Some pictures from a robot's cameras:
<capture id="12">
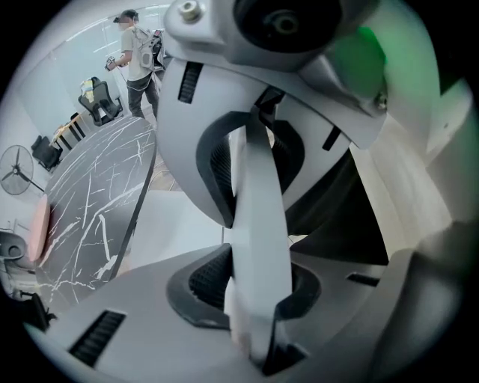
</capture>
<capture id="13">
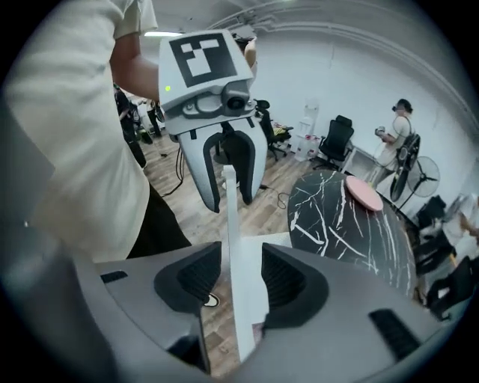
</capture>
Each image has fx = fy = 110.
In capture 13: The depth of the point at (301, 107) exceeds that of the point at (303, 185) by sixty inches.
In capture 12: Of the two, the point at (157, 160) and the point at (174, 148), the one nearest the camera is the point at (174, 148).
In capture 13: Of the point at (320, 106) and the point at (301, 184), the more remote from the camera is the point at (320, 106).
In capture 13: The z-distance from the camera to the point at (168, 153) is eighty-one inches.
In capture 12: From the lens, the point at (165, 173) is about forty inches away.
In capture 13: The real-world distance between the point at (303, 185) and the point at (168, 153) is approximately ninety-nine inches.
